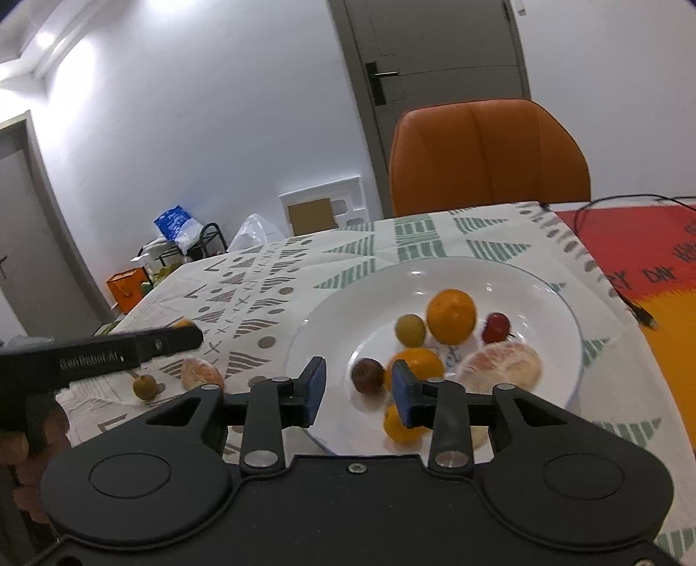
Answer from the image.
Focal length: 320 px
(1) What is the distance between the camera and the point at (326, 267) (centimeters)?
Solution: The camera is 41.0 cm from the point at (326, 267).
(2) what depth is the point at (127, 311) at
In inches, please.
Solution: I'd say 87.6 in.
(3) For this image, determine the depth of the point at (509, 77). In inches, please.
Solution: Around 48.7 in.
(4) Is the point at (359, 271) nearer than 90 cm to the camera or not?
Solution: yes
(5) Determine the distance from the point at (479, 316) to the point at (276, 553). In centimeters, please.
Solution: About 24.8 cm apart.
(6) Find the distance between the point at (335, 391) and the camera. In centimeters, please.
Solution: Looks like 22.5 cm.
